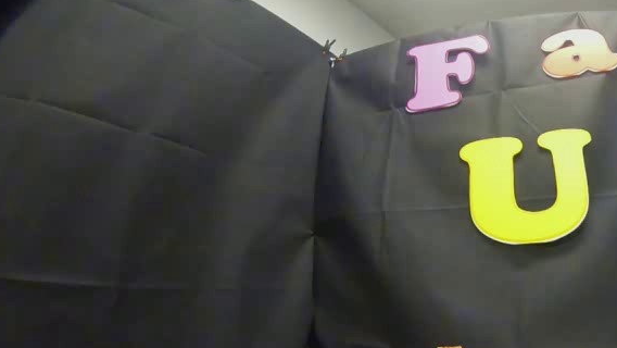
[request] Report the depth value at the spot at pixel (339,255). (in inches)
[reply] approx. 40.4 in
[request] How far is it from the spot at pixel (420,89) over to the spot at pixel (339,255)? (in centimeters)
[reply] approx. 67.0 cm
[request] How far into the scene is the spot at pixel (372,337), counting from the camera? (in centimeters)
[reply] approx. 84.8 cm
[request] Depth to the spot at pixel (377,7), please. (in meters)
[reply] approx. 2.735 m
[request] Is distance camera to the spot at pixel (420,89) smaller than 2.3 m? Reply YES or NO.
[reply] YES
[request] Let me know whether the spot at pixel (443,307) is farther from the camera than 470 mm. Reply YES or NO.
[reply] YES
